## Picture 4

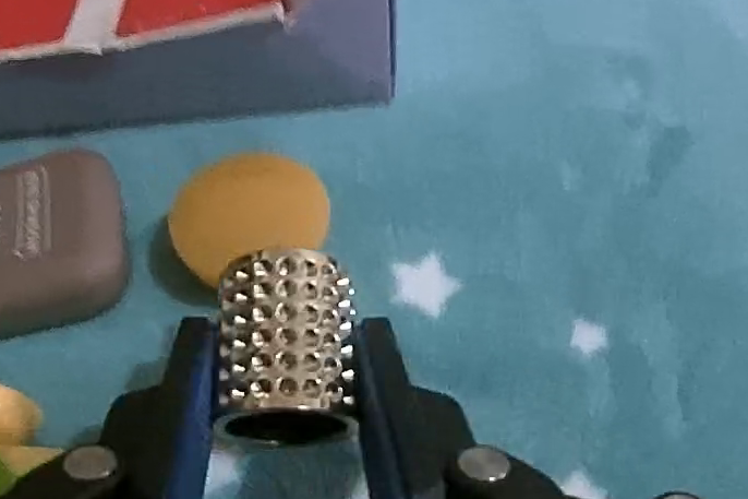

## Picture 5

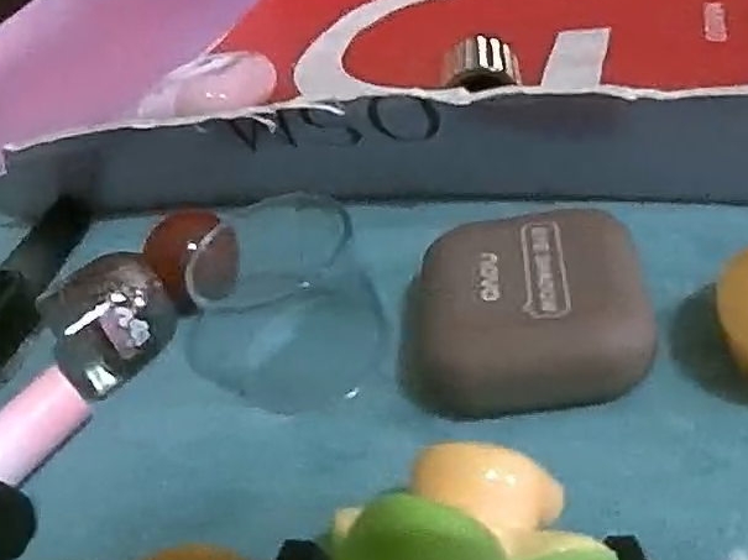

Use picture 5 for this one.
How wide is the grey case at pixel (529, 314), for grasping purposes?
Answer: 5.1 centimeters or so.
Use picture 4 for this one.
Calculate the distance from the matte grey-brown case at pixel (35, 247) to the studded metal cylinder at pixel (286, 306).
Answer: Just about 7.1 centimeters.
